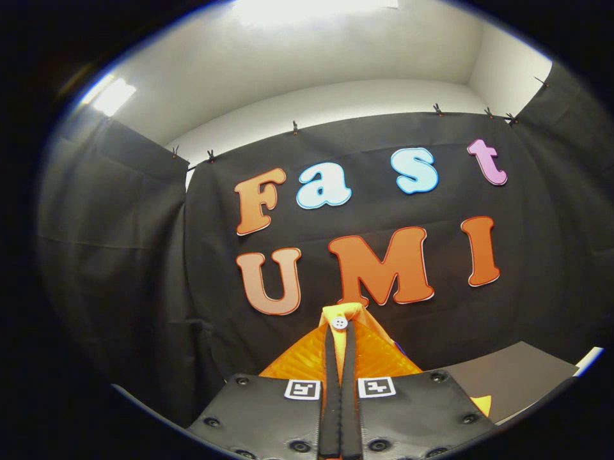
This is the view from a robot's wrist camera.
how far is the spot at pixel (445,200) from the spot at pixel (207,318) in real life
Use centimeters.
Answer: 71.4 cm
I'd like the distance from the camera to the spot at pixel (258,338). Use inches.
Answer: 18.3 in
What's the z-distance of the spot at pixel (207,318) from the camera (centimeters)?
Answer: 50.3 cm
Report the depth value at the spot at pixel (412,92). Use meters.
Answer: 0.920 m
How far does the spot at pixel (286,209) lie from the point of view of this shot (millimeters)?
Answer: 520 mm
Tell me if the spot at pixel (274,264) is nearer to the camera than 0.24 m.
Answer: no
